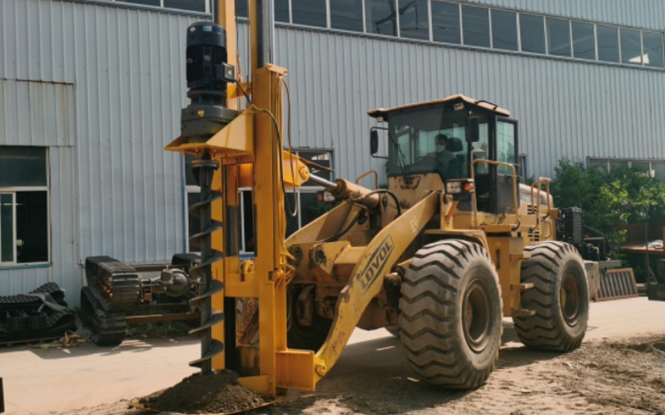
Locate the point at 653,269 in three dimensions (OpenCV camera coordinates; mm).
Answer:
(8240, 1602, 18203)

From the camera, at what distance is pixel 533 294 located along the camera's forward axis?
9.20 meters

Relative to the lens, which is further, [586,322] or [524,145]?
[524,145]

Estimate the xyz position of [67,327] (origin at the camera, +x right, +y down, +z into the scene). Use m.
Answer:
(-4.36, 1.97, 11.67)

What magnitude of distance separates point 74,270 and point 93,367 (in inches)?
179

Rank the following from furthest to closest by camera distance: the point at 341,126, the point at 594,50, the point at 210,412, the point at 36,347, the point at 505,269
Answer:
the point at 594,50
the point at 341,126
the point at 36,347
the point at 505,269
the point at 210,412

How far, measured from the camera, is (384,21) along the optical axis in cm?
1752

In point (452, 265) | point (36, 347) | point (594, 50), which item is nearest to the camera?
point (452, 265)

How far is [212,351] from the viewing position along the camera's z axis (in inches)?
247

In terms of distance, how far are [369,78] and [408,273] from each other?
10.9 m

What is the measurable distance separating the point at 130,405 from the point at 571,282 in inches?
250

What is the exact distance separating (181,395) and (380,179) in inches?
472

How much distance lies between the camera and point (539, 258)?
372 inches

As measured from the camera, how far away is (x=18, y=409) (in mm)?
7070

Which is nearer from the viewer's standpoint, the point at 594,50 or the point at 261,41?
the point at 261,41

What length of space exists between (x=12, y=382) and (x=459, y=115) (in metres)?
6.37

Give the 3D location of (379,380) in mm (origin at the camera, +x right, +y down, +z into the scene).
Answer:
(511, 1898, 7793)

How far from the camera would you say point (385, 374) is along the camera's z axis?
8.09 m

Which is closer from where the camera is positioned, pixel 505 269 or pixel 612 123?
pixel 505 269

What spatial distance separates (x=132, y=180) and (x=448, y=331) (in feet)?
30.5

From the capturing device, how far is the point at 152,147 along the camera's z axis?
14.6 metres

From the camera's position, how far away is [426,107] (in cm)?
922

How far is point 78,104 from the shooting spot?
14.0 metres
